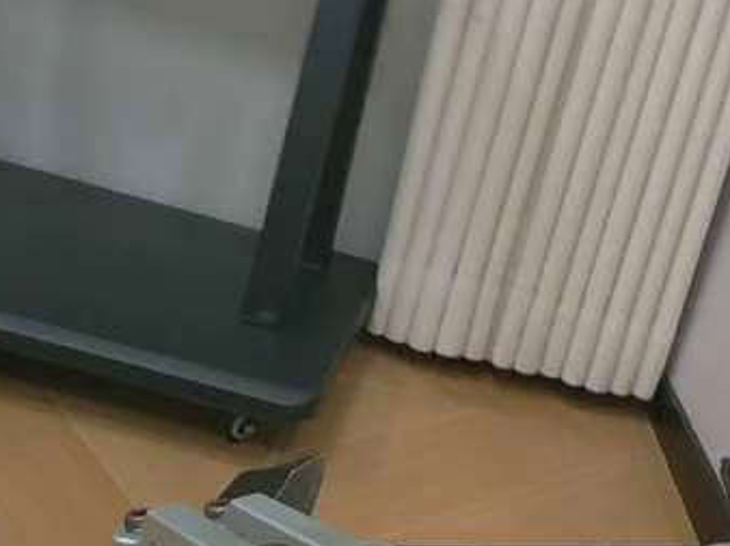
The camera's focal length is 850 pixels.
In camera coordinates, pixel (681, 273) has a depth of 98.6 cm.
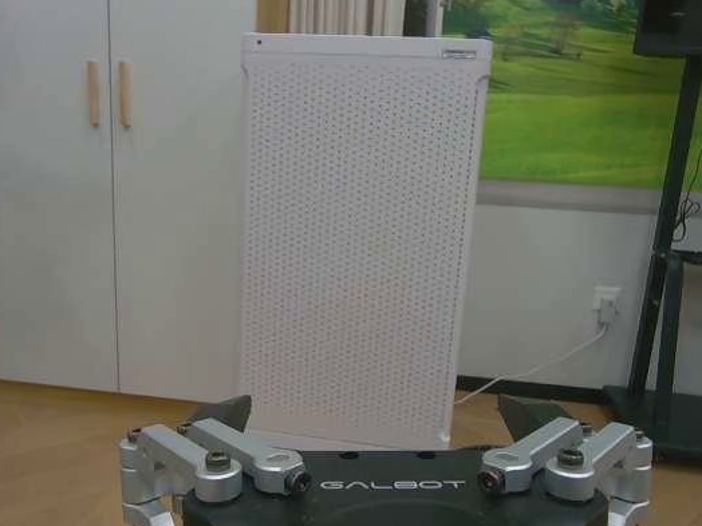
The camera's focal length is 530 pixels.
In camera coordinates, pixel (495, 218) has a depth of 183.3 cm.
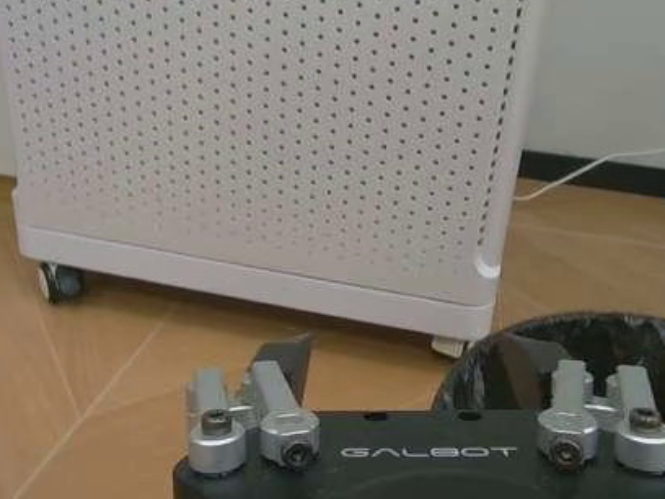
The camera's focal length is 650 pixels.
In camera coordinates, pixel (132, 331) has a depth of 77.2 cm.
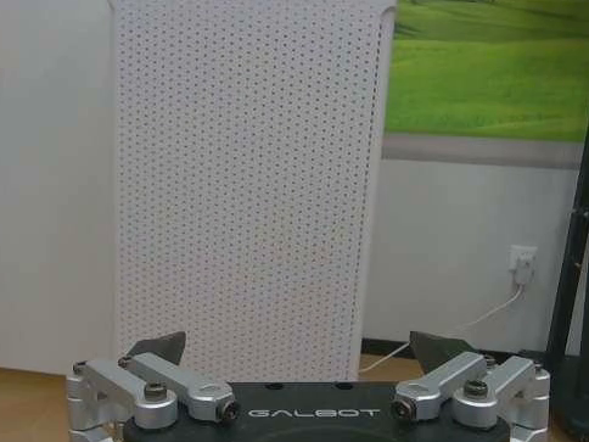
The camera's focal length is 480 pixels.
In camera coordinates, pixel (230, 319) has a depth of 99.6 cm.
